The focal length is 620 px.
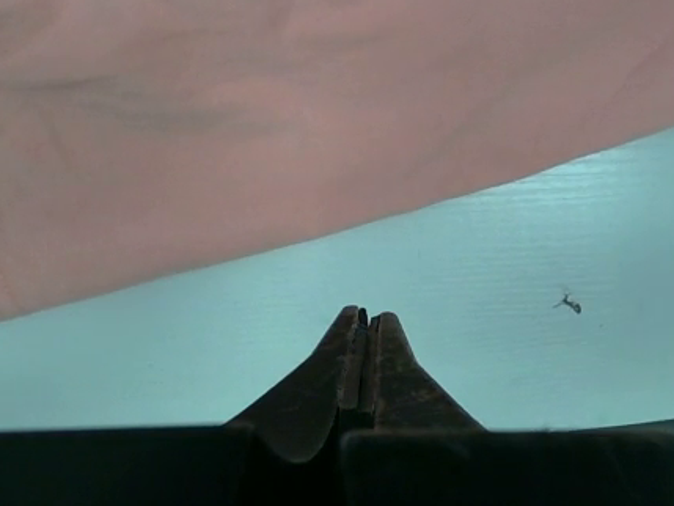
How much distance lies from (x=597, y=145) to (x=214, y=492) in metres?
0.23

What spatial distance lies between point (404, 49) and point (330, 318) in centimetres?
11.2

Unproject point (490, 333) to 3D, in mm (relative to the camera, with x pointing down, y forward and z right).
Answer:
(36, 266, 68)

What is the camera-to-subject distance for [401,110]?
0.23 m

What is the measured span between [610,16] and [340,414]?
7.57 inches

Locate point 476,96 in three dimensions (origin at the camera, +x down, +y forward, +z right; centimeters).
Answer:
(-5.8, 22.4, 5.2)

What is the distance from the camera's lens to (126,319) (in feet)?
0.84

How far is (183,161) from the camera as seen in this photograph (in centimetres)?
23.2

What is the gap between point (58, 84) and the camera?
0.722ft

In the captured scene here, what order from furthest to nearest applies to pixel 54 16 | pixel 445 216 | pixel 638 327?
pixel 638 327 > pixel 445 216 > pixel 54 16

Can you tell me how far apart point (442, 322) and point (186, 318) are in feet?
0.35

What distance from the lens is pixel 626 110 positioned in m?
0.23

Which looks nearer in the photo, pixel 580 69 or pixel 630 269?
pixel 580 69

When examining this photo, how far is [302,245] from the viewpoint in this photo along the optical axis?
0.810ft

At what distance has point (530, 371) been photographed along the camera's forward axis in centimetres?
27.5

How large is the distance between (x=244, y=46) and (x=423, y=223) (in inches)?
3.69

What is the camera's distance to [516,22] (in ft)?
0.70

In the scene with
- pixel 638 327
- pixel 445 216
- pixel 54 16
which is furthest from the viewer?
pixel 638 327

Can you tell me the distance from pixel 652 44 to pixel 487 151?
72 millimetres

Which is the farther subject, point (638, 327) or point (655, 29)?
point (638, 327)

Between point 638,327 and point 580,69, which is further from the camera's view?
point 638,327

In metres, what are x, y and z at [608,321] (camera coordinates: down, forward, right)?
(0.031, 0.266, 0.122)

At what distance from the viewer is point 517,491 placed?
1.24 inches
